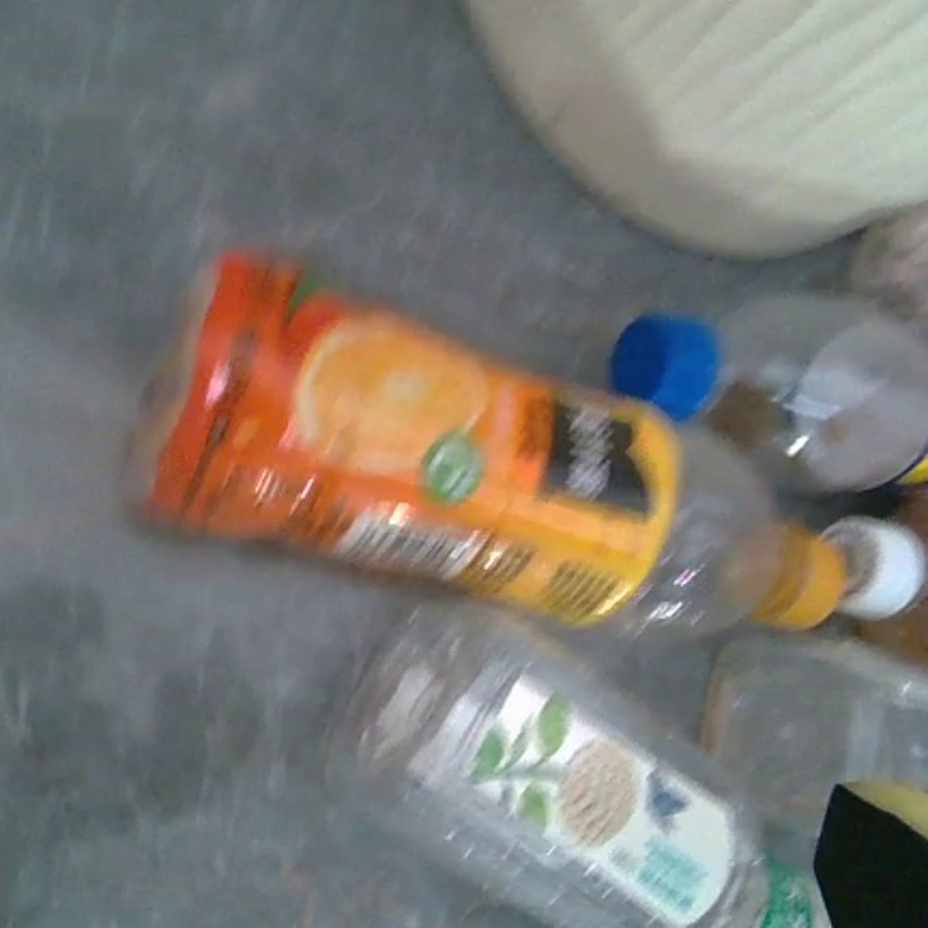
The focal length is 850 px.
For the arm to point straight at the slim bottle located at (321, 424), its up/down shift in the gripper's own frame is 11 millimeters up.
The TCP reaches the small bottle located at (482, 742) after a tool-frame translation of 19 millimeters to the right, 57 millimeters down and 81 millimeters forward.
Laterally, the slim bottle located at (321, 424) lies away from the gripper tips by 17 millimeters to the left.
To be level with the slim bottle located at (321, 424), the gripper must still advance 103 millimeters.
